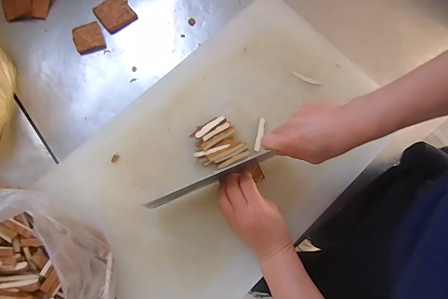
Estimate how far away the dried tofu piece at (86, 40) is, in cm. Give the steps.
Endpoints: (74, 44), (103, 34)
Physical size ≈ 5.7 cm
Apparent size = sqrt((103 - 74)^2 + (44 - 34)^2) = 31 px
Focal length ≈ 330 px
Distance from the camera = focal length * physical size / apparent size = 330 * 5.7 / 31 = 60.7 cm
